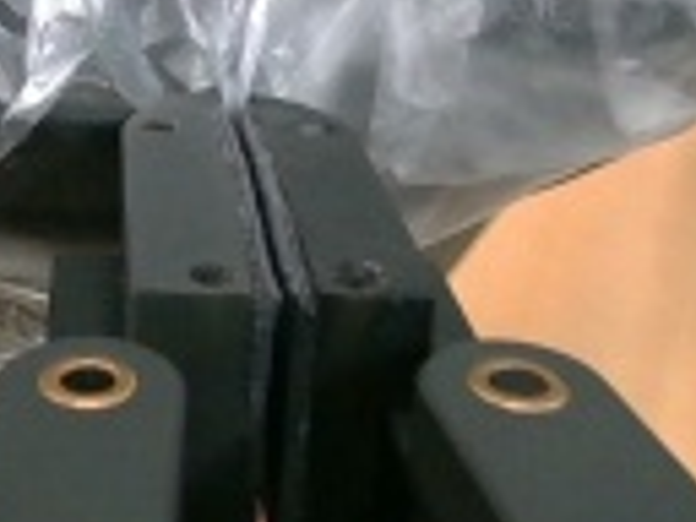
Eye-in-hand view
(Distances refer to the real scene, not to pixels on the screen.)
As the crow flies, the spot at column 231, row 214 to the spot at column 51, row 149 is 3 centimetres.
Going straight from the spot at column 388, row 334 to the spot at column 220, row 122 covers 3 centimetres.
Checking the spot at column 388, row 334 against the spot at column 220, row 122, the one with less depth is the spot at column 388, row 334.
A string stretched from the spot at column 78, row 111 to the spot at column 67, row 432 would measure 5 centimetres.
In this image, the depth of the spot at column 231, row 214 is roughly 9 centimetres.
